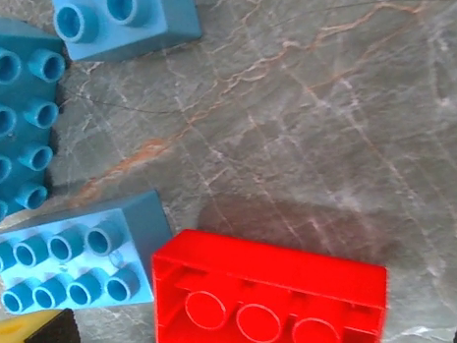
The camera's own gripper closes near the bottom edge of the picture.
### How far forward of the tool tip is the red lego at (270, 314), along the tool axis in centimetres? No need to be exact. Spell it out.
one centimetre

